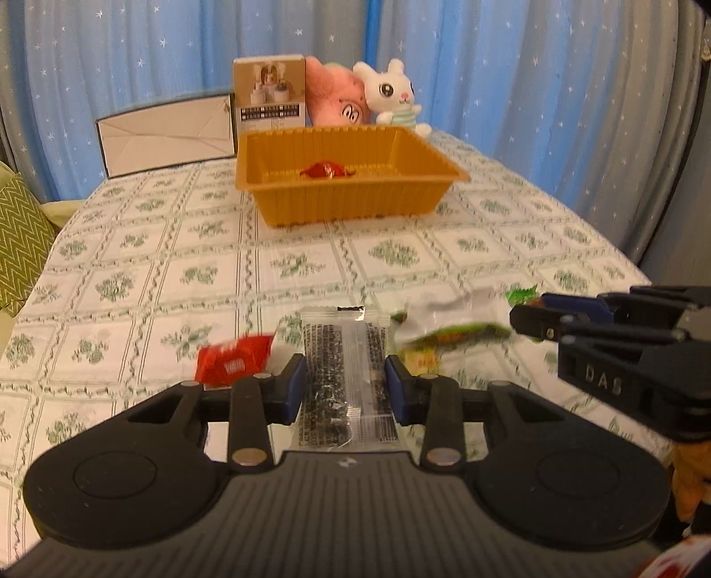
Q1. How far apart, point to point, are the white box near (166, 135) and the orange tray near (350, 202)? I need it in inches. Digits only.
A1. 15.8

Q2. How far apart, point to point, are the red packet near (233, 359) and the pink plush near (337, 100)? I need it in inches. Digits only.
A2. 21.6

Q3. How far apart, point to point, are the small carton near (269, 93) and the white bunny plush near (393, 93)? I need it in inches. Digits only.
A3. 9.2

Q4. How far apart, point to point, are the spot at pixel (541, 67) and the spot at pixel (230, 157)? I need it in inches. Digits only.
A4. 34.0

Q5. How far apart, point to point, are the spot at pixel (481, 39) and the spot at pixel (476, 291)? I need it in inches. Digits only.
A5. 32.7

